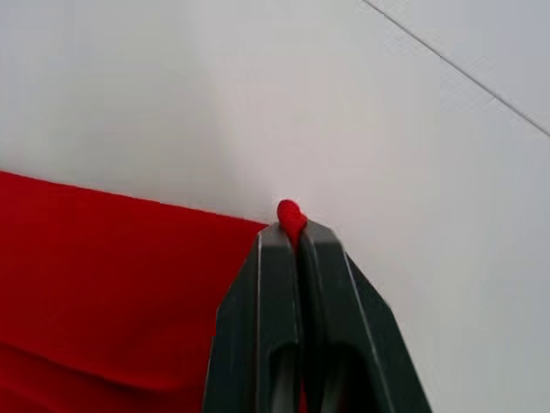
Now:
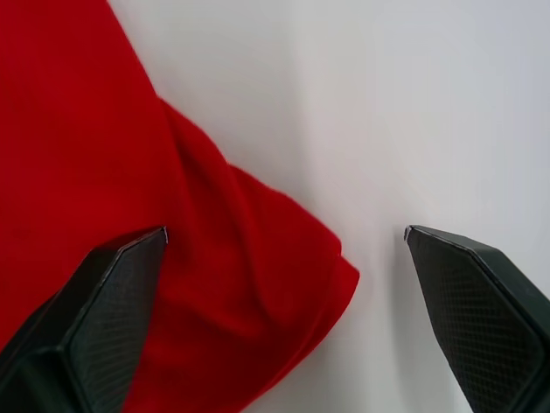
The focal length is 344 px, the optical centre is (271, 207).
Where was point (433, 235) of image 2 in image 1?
on the gripper
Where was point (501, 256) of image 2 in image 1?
on the gripper
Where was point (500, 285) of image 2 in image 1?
on the gripper
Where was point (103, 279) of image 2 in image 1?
on the gripper
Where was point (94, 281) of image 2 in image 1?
on the gripper
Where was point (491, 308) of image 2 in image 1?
on the gripper
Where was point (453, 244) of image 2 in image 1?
on the gripper
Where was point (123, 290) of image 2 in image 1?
on the gripper
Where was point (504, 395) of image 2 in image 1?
on the gripper
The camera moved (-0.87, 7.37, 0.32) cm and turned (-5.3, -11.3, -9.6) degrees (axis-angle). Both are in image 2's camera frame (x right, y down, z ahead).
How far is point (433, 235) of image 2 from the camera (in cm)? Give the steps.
Same point in image 1: it moves with the camera, so can't triangulate
Depth by eye ≈ 8.6 cm
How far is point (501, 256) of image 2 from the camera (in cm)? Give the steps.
Same point in image 1: it moves with the camera, so can't triangulate
Depth by eye ≈ 6.9 cm
